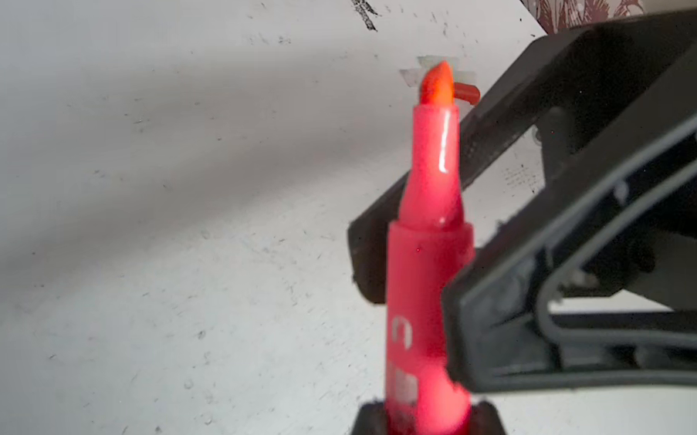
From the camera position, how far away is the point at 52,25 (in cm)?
32.4

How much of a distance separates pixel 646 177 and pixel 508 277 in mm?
28

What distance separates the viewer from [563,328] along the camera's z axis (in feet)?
0.254

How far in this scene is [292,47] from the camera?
40.4 centimetres

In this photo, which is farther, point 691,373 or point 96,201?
point 96,201

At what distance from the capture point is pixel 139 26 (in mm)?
349

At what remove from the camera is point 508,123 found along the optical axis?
0.113 meters

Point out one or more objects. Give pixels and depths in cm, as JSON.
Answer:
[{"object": "neon pink pen", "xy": [428, 237], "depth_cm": 8.4}]

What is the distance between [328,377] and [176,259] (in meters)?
0.098

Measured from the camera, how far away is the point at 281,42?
399 mm

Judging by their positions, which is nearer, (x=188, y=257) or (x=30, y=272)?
(x=30, y=272)

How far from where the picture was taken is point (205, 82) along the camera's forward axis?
352 millimetres

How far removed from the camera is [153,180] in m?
0.306

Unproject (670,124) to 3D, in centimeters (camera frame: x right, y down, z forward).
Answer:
(4.9, -1.3, 7.3)

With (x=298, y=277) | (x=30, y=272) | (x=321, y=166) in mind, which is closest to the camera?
(x=30, y=272)

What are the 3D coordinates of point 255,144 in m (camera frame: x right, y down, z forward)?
(-0.058, -0.046, 0.346)

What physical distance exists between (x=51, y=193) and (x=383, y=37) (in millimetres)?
288

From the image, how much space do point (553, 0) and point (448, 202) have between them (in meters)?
0.700
